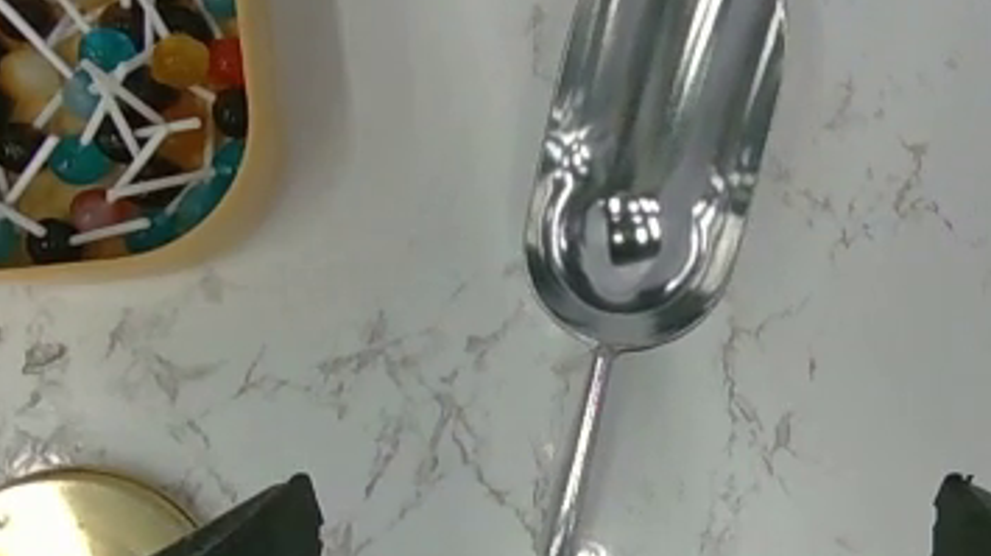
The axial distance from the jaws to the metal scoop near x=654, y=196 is 17 cm.
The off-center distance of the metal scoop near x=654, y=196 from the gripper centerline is 1 cm right.
